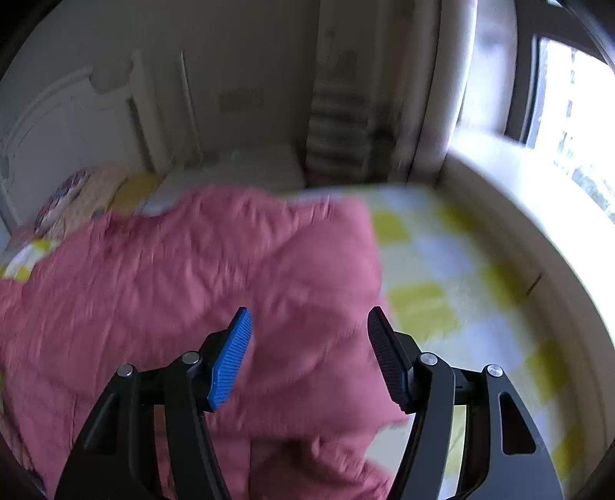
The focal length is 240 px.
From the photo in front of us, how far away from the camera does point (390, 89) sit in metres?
0.393

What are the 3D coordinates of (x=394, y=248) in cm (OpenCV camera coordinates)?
(9.7, -0.6, 26.0)

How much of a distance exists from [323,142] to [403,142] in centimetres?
42.0

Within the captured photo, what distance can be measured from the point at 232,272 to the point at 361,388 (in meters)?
0.136

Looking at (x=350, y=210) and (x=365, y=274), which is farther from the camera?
(x=350, y=210)

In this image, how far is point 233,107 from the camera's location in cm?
83.9

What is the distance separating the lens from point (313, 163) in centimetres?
77.0

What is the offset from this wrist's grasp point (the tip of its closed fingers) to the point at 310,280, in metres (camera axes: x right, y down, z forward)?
(0.000, -0.018, 0.035)

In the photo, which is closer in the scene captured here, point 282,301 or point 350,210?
point 282,301

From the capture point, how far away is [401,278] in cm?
22.8

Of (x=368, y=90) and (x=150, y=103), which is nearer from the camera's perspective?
(x=368, y=90)

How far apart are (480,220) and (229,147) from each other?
3.286 feet

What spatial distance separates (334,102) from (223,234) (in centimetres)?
60.5

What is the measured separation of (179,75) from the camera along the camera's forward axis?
26.34 inches

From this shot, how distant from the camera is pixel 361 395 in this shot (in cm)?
11.1

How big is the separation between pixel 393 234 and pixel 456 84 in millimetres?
244

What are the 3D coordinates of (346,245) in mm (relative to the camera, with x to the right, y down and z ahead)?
(28, -6, 183)

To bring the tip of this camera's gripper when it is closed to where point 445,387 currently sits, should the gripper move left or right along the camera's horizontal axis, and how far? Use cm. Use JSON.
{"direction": "right", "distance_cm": 3.8}

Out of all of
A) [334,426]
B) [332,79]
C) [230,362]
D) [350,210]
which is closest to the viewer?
[230,362]

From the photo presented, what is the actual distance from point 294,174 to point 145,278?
2.151 feet

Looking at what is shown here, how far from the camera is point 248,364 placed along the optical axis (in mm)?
131

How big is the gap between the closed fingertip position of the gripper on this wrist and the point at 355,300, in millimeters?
36

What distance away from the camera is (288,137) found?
97.9cm

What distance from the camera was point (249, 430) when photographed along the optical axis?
0.333ft

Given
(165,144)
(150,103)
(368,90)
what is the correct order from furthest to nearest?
1. (165,144)
2. (150,103)
3. (368,90)

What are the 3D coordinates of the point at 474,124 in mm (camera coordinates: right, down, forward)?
(493, -388, 507)

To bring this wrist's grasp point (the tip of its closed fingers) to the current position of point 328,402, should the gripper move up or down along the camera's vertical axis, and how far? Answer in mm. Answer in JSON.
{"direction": "down", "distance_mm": 42}
